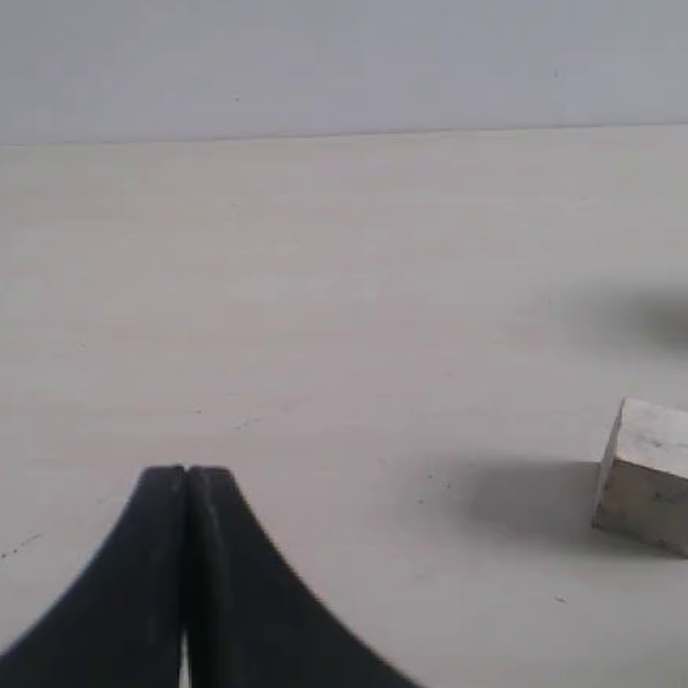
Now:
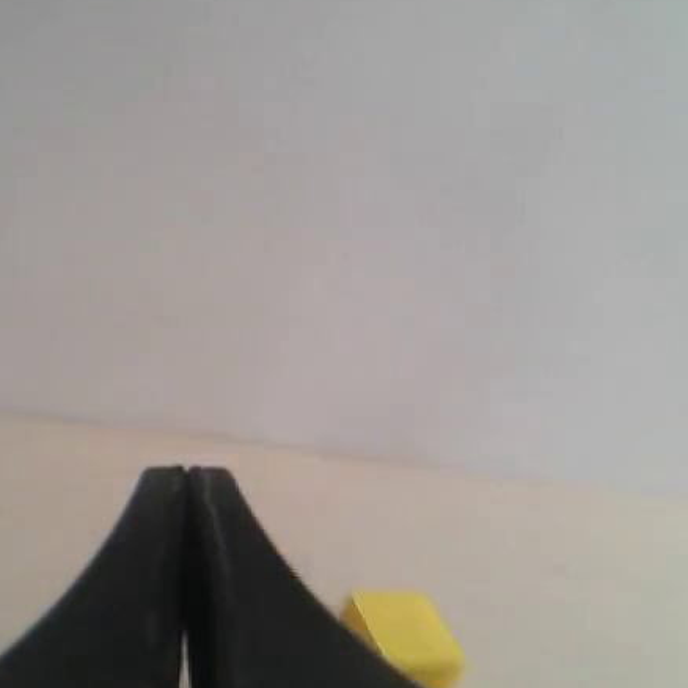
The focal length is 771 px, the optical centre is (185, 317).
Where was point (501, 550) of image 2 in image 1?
out of view
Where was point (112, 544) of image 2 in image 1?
on the gripper
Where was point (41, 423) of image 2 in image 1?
[363, 149]
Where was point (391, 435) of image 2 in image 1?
out of view
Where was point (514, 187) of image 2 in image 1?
out of view
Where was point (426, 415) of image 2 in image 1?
out of view
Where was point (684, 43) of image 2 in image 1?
out of view
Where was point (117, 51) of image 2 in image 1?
out of view
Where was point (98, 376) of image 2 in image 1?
[420, 86]
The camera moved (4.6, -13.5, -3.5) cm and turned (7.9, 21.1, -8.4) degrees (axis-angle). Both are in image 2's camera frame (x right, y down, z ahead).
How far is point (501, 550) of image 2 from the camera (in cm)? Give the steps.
In image 1: out of view, so can't triangulate
Estimated depth ~ 68.8 cm
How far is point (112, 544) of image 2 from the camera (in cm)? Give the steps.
In image 1: it moves with the camera, so can't triangulate
Estimated depth ~ 9.1 cm
